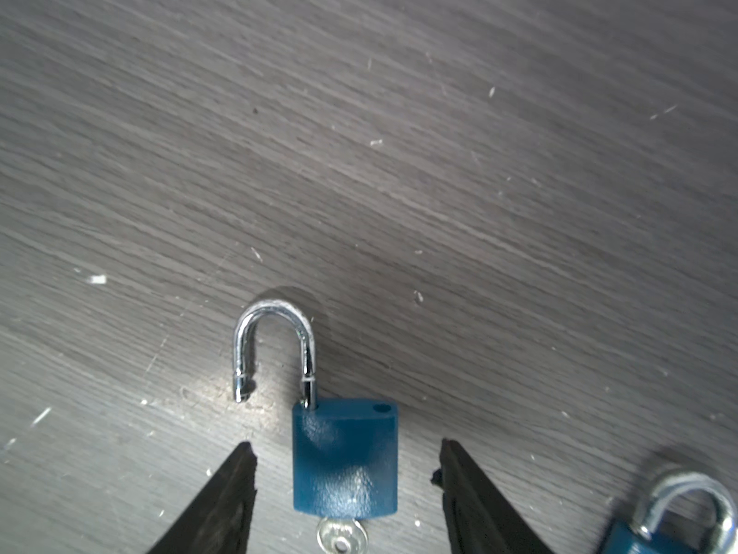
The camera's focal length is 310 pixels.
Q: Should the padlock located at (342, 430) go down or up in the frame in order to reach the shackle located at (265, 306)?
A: Up
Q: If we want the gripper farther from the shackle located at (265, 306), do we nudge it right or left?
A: Right
